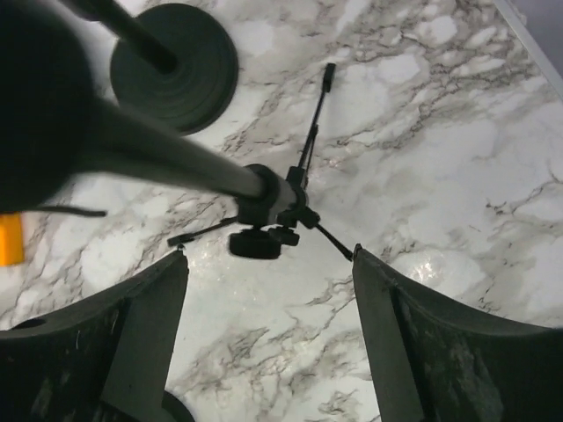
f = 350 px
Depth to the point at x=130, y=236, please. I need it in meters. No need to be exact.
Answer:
0.31 m
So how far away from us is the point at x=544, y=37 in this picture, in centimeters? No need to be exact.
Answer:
27 cm
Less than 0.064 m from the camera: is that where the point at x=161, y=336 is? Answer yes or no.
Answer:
No
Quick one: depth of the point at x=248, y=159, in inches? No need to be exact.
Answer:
12 in
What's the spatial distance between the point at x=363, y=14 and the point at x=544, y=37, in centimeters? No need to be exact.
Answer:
14 cm
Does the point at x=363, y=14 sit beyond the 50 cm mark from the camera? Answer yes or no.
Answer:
No
